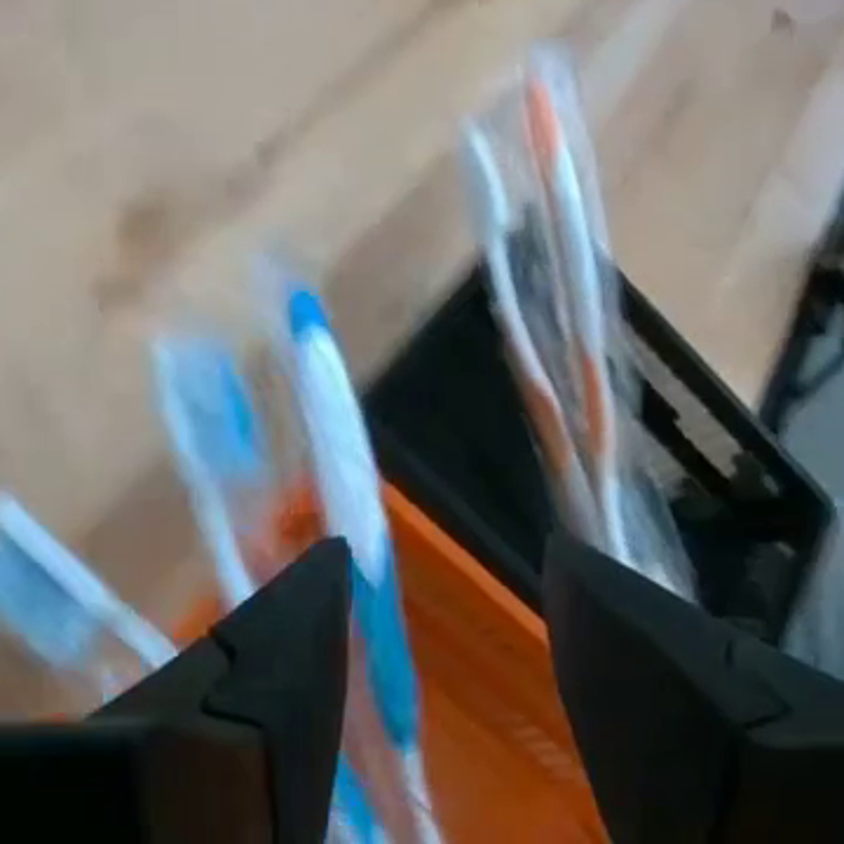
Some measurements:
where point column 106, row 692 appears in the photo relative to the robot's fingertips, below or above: Below.
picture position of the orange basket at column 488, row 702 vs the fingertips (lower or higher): Lower.
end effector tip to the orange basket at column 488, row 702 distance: 13 centimeters.
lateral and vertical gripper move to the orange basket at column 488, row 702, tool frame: 2 centimeters right / 10 centimeters down.
